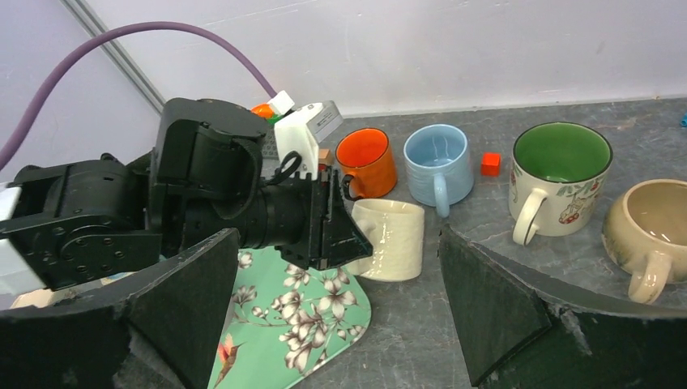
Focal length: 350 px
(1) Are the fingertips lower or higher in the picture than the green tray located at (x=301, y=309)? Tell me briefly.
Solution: In the picture, the fingertips appear higher than the green tray located at (x=301, y=309).
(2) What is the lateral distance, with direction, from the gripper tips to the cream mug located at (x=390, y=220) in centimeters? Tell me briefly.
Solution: It's 5.8 cm right.
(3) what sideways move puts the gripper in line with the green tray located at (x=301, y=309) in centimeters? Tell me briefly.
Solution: Maybe 5.5 cm left.
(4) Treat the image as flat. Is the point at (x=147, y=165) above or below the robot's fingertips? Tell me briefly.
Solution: The point at (x=147, y=165) appears above the robot's fingertips in the image.
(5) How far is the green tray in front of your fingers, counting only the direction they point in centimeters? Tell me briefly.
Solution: Roughly 10.6 cm.
